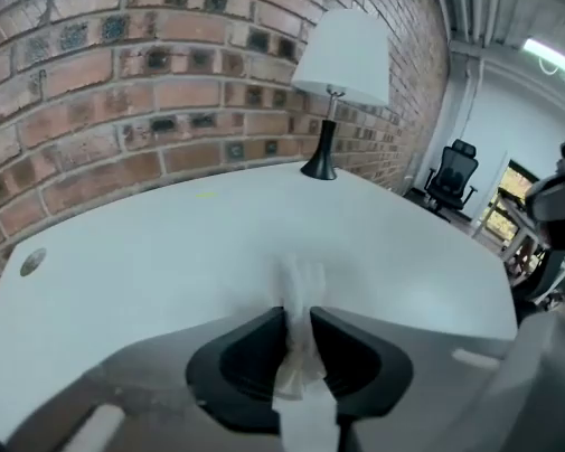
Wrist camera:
Operator: Of the surface at x=255, y=123 and the surface at x=441, y=169, which has the smaller depth?
Robot: the surface at x=255, y=123
Operator: what depth is the surface at x=434, y=130 at
Robot: approximately 188.2 cm
Operator: What's the z-distance of the surface at x=271, y=121 from the camera?
Robot: approximately 37.0 cm
Operator: What distance is there between the surface at x=188, y=263 and the surface at x=434, y=130?
Robot: approximately 341.2 cm
